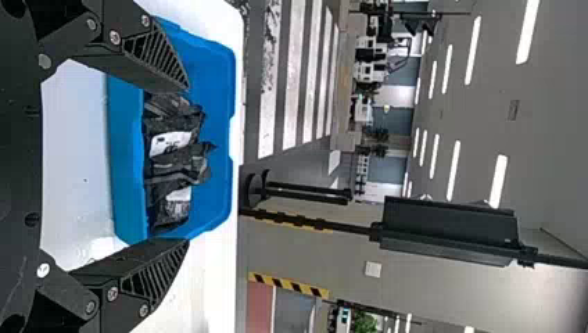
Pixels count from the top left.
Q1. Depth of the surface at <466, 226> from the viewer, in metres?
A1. 1.678 metres

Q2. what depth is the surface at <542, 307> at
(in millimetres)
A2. 2237 millimetres

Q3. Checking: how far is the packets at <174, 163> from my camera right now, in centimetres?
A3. 42.1 centimetres

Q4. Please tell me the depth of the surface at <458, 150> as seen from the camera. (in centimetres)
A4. 595.0 centimetres

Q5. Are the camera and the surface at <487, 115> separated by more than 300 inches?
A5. no

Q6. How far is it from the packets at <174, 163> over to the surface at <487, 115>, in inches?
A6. 213.8 inches

